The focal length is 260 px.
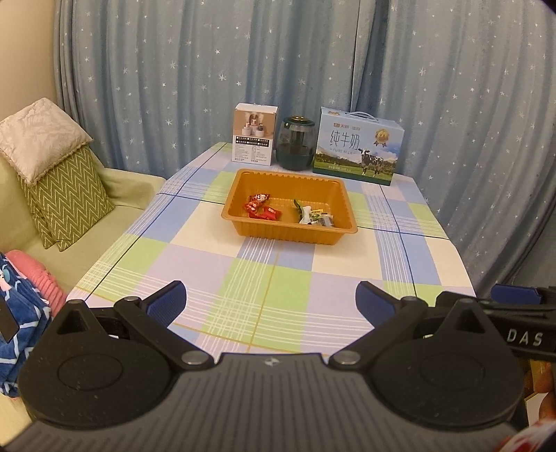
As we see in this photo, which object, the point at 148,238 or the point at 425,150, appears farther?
the point at 425,150

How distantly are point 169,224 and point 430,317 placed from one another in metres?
0.574

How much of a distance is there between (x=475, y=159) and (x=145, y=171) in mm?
1675

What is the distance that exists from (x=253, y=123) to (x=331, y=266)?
0.524m

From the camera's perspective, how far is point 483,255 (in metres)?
1.043

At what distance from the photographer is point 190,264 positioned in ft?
1.578

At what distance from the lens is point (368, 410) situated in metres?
0.041

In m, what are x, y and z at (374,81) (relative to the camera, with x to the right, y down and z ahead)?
(0.403, -0.542, 0.856)

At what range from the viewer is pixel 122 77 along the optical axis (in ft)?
3.160

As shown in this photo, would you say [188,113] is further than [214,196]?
Yes

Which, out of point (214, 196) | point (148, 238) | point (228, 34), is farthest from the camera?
point (228, 34)

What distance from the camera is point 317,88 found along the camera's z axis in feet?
2.928

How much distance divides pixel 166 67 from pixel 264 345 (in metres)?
1.089

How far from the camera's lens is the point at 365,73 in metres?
0.828

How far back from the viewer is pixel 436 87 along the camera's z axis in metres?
0.755

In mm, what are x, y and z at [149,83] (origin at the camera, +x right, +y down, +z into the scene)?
(-569, -640, 994)

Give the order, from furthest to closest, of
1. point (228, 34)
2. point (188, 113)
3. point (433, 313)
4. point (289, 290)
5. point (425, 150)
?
point (188, 113) > point (425, 150) > point (228, 34) > point (289, 290) > point (433, 313)

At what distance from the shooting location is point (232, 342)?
35.7 cm

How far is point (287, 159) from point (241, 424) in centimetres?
83.1

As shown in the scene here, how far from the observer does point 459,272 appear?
1.635ft

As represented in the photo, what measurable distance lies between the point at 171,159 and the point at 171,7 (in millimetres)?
733

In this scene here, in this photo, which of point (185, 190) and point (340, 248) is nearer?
point (340, 248)

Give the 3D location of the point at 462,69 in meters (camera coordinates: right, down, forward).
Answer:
(0.747, -0.588, 0.671)
